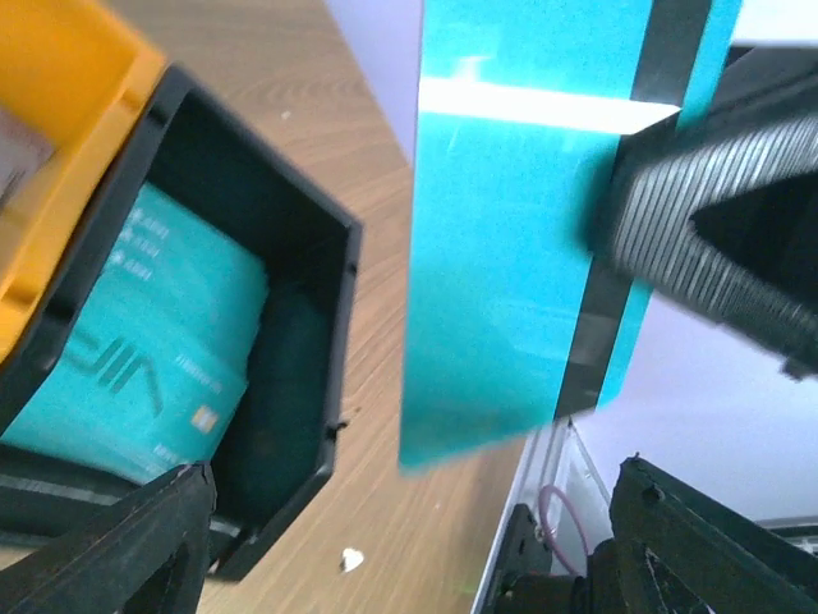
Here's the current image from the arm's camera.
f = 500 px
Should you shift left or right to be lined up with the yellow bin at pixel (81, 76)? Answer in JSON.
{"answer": "left"}
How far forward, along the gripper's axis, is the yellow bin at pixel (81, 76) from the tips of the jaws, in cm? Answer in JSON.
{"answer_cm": 15}
